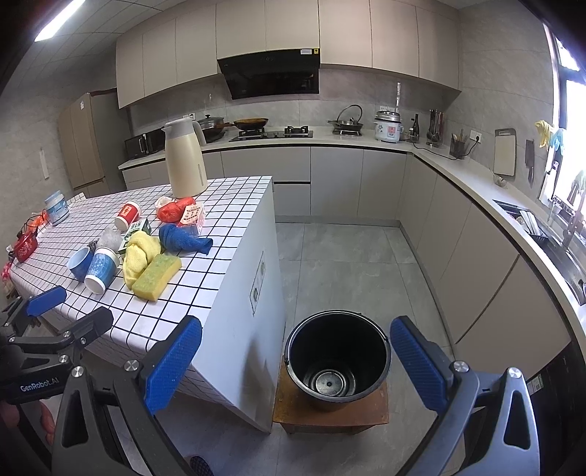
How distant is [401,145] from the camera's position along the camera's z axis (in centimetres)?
161.2

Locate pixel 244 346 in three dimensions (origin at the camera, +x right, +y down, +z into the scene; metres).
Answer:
(-0.120, 0.225, 0.496)

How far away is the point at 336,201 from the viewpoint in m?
1.934

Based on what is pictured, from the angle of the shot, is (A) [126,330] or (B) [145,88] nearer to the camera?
(A) [126,330]

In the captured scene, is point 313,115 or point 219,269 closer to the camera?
point 219,269

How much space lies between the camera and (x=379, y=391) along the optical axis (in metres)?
0.554

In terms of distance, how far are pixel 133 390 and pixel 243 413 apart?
556 millimetres

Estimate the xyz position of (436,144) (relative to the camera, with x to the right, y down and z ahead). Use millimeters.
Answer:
(1425, -1088, 1748)

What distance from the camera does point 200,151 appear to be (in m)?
0.626

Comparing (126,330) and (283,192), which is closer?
(126,330)

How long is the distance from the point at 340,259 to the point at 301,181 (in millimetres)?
733

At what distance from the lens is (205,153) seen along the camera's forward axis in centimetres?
172.5

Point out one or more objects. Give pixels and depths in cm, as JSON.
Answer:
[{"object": "low stool", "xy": [329, 412], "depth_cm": 52.2}, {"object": "black bucket", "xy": [337, 355], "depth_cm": 62.3}]

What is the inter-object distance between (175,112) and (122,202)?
191.0 cm

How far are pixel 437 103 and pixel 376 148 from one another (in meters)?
1.095

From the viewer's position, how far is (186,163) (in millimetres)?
598

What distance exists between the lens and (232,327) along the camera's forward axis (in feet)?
1.350

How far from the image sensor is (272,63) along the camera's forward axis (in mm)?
1427
